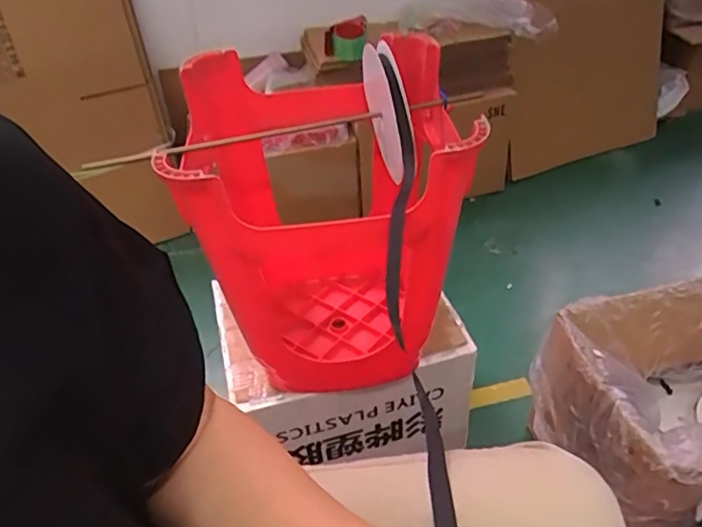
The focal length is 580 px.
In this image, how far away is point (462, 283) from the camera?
1.646 meters

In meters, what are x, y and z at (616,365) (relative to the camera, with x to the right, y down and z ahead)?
(0.451, 0.172, 0.979)

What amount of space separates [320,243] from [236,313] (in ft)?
0.869

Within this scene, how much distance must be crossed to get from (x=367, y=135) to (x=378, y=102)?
766 mm

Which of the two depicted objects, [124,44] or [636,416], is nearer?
[636,416]

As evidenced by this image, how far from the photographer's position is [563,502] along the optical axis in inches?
16.53

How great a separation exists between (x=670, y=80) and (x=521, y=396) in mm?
1402

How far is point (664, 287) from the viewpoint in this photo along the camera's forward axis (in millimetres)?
1019

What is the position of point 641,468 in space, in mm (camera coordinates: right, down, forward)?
(405, 286, 804)

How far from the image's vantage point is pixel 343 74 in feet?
4.897

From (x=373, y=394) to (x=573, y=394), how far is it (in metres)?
0.324

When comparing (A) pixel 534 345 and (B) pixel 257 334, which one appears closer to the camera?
(B) pixel 257 334

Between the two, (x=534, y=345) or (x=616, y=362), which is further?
(x=534, y=345)

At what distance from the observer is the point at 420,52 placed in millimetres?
829

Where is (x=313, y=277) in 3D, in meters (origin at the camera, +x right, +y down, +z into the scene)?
(-0.072, 0.027, 1.124)

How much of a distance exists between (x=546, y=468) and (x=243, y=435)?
0.764ft

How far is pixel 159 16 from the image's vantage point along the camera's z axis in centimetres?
161.2

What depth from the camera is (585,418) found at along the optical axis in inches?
36.58

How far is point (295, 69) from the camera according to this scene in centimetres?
166.0

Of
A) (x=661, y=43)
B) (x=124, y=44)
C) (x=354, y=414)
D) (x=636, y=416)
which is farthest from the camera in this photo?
(x=661, y=43)

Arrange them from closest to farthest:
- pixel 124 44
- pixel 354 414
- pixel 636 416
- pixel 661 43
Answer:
pixel 636 416 < pixel 354 414 < pixel 124 44 < pixel 661 43

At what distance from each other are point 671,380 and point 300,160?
1222 mm

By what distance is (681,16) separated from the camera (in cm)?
190.2
